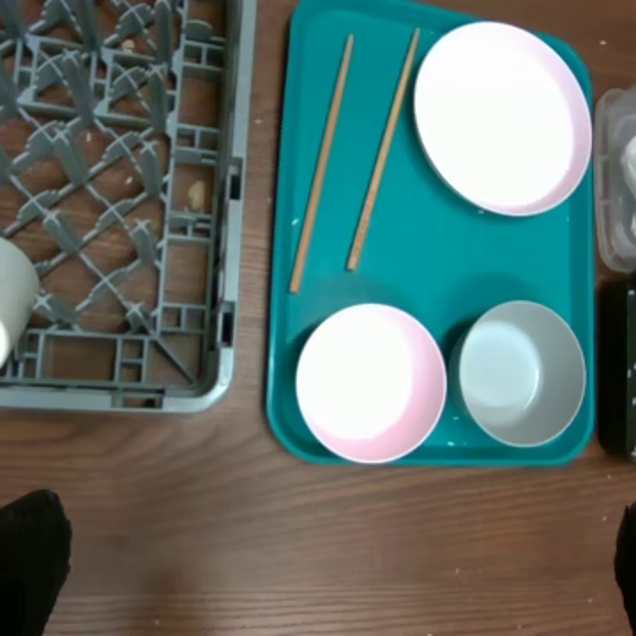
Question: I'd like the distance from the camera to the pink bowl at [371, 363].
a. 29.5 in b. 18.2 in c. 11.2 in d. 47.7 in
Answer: b.

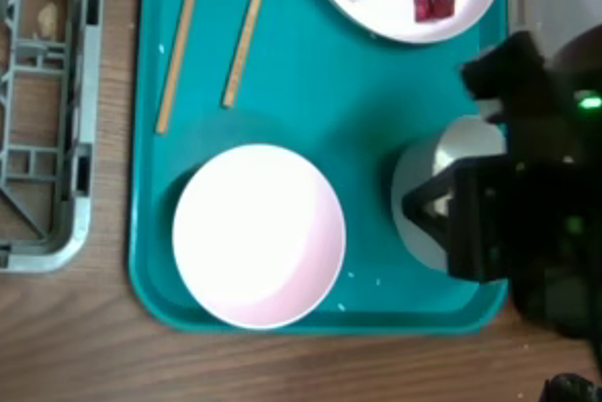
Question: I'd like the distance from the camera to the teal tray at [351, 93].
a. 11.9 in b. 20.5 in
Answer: b.

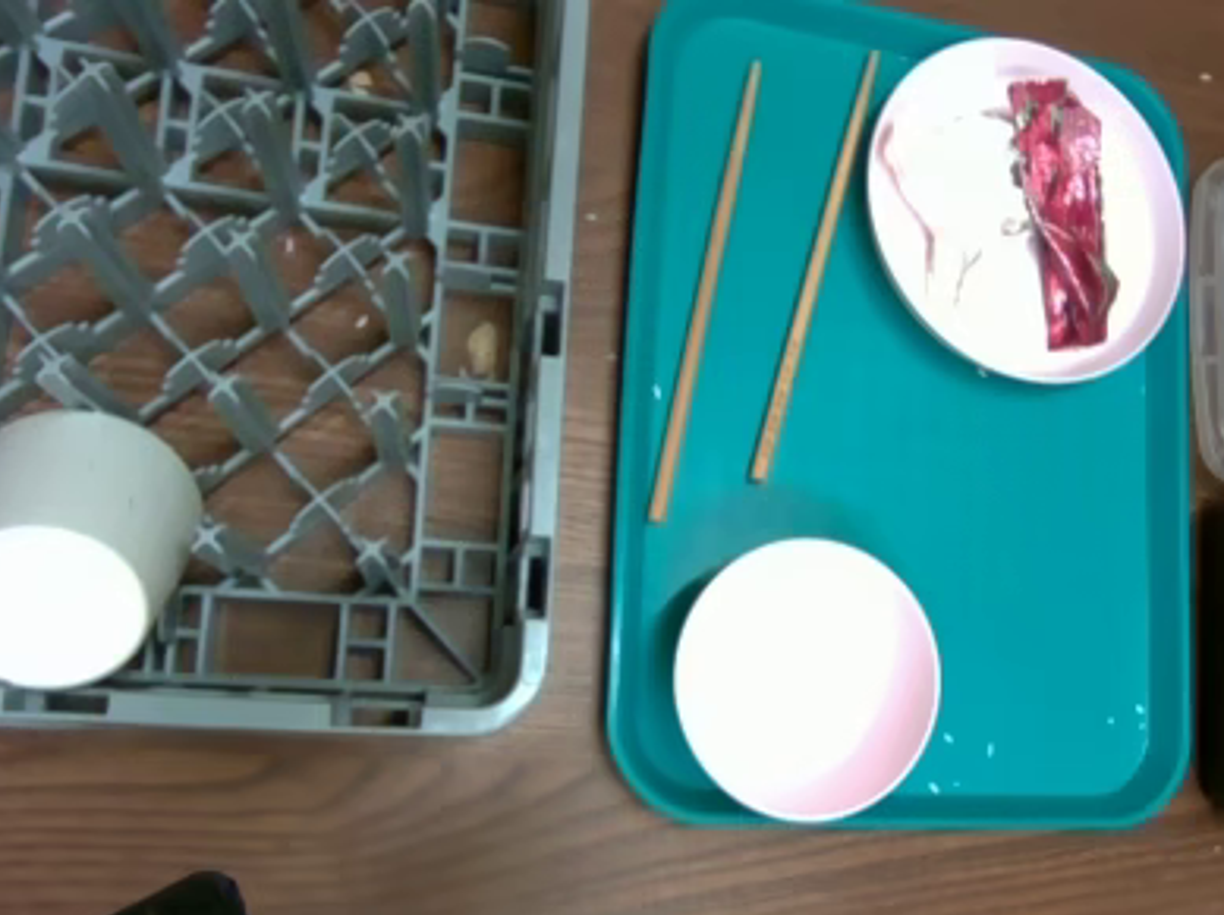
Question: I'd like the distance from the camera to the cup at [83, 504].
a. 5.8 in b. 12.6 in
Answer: b.

